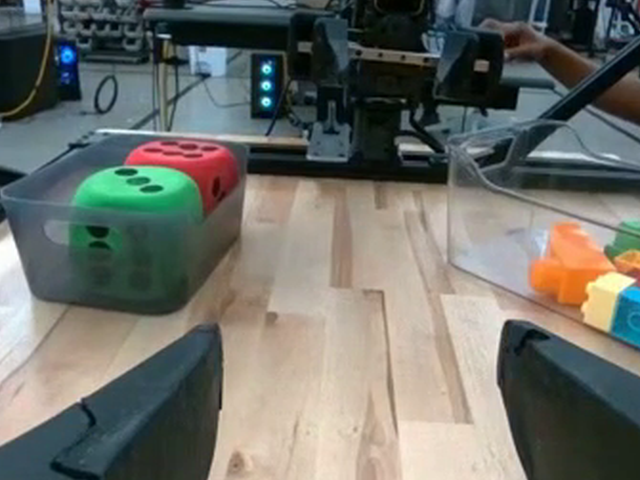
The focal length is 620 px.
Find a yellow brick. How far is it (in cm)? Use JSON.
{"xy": [604, 289], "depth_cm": 43.6}
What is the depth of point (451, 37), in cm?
52.0
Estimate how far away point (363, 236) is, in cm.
59.1
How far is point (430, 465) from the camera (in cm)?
31.8
